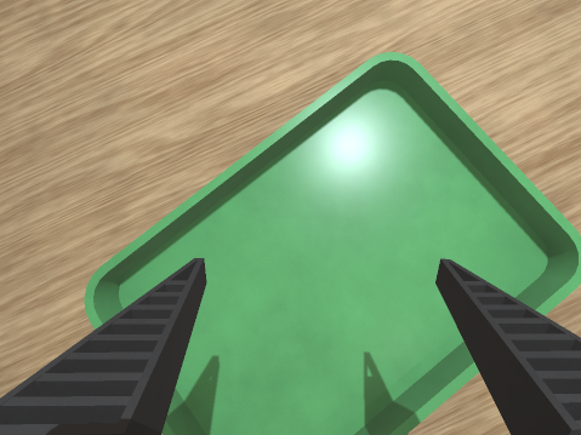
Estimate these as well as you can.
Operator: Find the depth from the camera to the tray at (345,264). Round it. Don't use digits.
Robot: Twenty-nine centimetres
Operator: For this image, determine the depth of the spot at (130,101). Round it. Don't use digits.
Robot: Thirty-two centimetres
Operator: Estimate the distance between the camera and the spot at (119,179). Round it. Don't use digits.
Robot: Thirty-two centimetres
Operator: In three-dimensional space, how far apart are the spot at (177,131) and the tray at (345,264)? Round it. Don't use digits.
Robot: Nineteen centimetres
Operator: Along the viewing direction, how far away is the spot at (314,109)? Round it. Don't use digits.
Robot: Twenty-seven centimetres
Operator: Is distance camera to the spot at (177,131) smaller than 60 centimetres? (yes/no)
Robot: Yes
